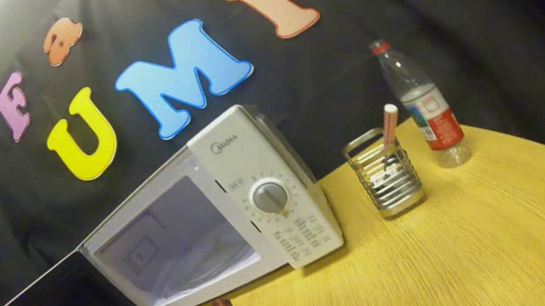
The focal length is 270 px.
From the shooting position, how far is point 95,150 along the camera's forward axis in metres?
0.775

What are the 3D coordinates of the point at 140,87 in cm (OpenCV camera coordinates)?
(-38.1, -24.6, 74.5)

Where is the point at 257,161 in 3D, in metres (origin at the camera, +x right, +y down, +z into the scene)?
(-0.016, 0.010, 0.303)

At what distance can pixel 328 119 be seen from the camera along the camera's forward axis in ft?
2.343

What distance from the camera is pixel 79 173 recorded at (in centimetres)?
78.7

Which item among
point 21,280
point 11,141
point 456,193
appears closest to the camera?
point 456,193

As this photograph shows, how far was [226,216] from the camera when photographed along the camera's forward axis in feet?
1.067

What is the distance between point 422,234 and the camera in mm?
265

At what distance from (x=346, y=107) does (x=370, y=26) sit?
0.996ft

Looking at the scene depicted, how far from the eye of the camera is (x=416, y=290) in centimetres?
19.6

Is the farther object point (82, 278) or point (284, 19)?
point (284, 19)

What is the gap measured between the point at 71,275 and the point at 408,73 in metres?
0.612

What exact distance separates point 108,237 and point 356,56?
756 mm

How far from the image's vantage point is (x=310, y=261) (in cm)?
33.2

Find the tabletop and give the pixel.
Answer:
(459, 274)

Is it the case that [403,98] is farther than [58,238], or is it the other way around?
[58,238]

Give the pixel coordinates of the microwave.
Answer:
(217, 216)

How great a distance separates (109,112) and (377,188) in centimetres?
79.6

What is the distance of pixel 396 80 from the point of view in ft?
1.098
